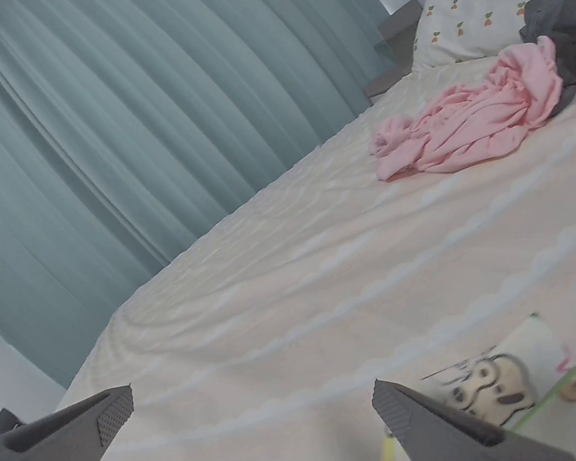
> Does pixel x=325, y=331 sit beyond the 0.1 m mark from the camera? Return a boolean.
True
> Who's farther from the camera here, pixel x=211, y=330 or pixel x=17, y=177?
Pixel x=17, y=177
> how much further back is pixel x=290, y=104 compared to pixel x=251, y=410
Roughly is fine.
0.94 m
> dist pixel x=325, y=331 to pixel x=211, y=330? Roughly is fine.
0.20 m
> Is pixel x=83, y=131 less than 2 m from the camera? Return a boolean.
True
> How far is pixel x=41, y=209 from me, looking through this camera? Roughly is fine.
1.01 m
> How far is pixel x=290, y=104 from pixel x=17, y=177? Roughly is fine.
1.49 m
